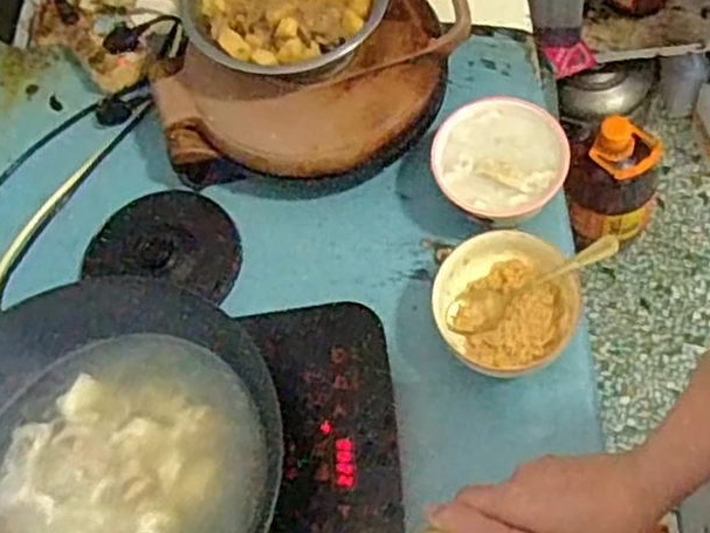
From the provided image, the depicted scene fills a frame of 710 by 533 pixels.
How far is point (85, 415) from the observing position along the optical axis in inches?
30.89

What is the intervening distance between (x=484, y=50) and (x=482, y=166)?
0.673 ft

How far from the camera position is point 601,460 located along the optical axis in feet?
1.734

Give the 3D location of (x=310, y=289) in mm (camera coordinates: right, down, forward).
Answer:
(-41, 22, 874)

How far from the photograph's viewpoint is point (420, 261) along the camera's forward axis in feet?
2.858

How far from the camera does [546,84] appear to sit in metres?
0.959

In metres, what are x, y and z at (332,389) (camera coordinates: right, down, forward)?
(-0.016, 0.110, 0.799)

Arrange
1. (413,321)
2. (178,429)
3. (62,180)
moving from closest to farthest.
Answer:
(178,429), (413,321), (62,180)

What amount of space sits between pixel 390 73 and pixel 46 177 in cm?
39.5

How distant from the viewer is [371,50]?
854mm

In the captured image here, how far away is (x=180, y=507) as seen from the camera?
2.415ft

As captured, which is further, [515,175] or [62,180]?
[62,180]

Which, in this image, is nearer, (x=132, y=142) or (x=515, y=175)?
(x=515, y=175)

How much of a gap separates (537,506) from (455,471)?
0.265 meters

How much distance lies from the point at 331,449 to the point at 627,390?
74.2 cm

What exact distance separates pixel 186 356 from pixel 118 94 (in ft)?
1.182

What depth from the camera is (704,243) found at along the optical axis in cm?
141.8

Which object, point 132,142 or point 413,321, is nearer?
point 413,321

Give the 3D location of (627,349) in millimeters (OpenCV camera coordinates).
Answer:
(459, 141, 1375)

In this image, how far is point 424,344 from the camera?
0.835 metres

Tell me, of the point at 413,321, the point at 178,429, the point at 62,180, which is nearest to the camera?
the point at 178,429

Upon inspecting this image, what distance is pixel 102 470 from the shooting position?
2.510 feet

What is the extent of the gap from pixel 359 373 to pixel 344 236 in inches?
6.23
